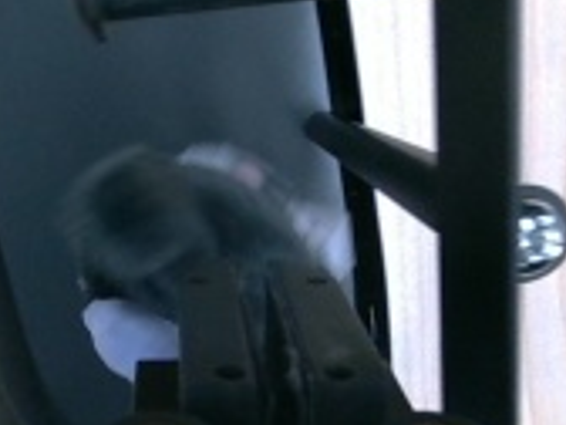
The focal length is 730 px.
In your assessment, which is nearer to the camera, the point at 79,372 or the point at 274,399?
the point at 274,399

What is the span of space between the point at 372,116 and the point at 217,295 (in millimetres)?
179

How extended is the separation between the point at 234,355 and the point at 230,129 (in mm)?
185

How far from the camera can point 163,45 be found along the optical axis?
257 mm

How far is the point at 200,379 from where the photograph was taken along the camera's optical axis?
0.080 meters

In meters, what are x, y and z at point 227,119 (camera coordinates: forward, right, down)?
(0.263, -0.021, -0.032)

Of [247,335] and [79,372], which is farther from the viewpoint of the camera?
[79,372]

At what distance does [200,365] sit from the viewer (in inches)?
3.27

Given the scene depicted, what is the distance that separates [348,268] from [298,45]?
8.2 cm

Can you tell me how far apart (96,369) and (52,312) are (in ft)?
0.095

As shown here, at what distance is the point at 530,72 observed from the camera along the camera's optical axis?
27.2 centimetres

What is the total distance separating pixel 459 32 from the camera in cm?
9.1

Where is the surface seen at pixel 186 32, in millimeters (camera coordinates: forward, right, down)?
(257, -34, -62)

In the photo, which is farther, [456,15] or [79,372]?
[79,372]

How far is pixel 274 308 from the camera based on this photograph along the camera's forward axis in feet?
0.338

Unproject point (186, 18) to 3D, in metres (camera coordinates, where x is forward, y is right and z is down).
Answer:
(0.255, -0.034, -0.066)

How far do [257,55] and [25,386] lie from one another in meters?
0.155

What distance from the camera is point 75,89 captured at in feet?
0.842

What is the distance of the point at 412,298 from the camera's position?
0.932 feet

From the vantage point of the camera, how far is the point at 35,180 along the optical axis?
262 mm

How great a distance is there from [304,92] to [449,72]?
172mm
